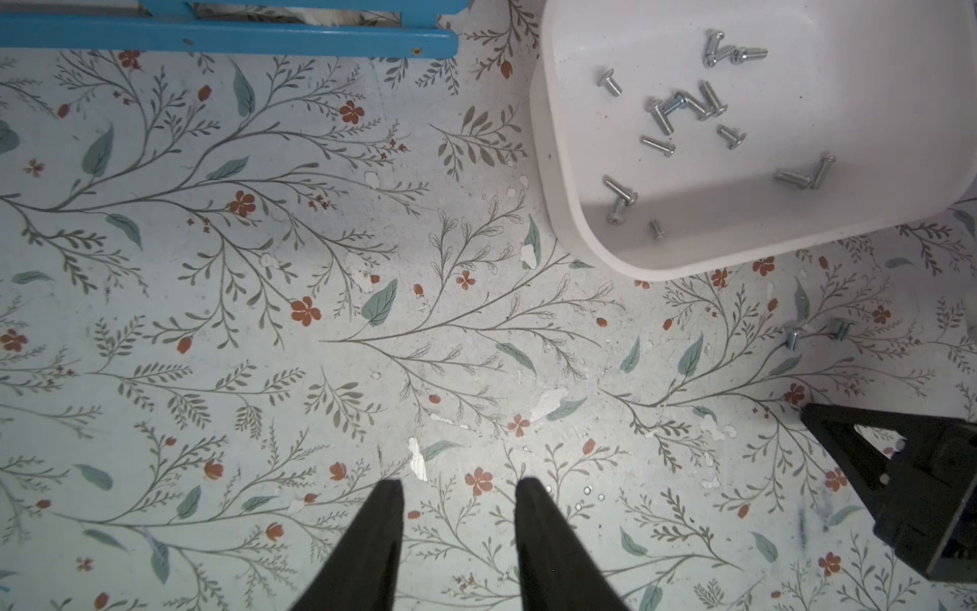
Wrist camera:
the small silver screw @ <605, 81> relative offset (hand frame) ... Right 3.7 inches; up 4.3 inches; forward 8.2 inches.
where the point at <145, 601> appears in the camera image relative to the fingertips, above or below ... Below.
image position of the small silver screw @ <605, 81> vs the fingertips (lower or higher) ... Higher.
